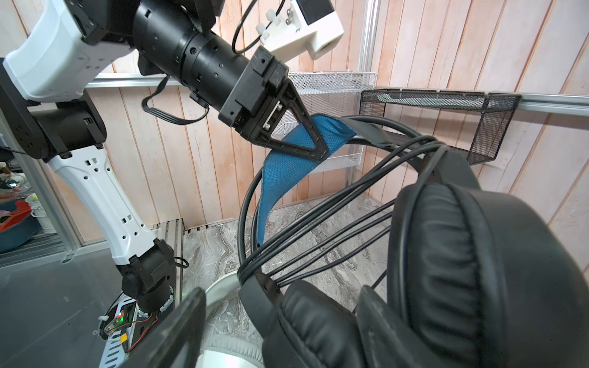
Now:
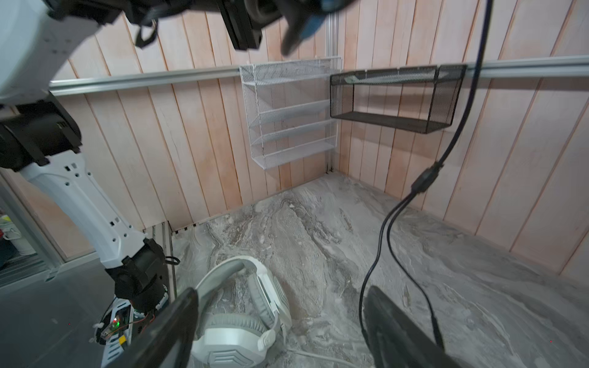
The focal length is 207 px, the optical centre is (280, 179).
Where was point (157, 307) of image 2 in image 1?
[161, 309]
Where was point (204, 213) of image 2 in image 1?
[217, 216]
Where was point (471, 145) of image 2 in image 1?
[516, 184]
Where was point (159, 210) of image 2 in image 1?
[175, 207]
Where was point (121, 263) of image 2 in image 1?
[128, 262]
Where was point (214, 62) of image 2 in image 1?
hidden
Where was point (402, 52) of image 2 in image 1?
[443, 74]
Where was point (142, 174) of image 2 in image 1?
[163, 170]
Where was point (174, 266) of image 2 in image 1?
[182, 269]
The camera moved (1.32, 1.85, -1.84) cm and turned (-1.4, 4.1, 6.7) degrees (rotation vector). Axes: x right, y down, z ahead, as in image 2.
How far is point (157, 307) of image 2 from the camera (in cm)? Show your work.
Same point in image 1: (161, 309)
Lens distortion: small, but non-square pixels can throw off triangulation
Estimated depth ≈ 44.0 cm
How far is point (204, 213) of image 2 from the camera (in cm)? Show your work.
Same point in image 1: (217, 216)
Lens distortion: small
Without the rotation = (217, 216) rotated by (1.4, -4.1, -6.7) degrees = (205, 220)
Shift in y = 220 − 213 = 7 px, too small to triangulate
Estimated depth ≈ 80.0 cm
